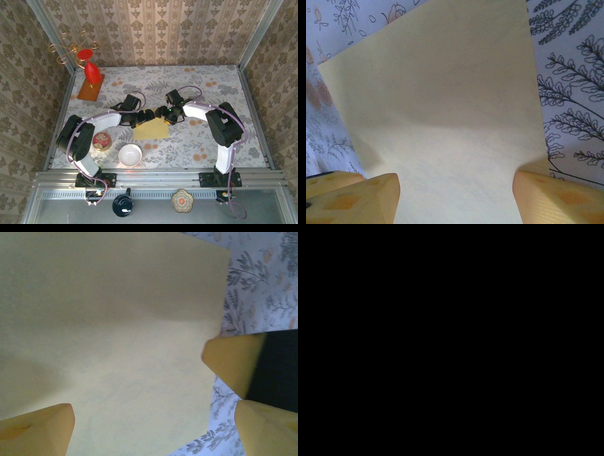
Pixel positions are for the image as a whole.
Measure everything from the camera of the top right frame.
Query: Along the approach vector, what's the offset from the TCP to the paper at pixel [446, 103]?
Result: About 23 mm along the axis.
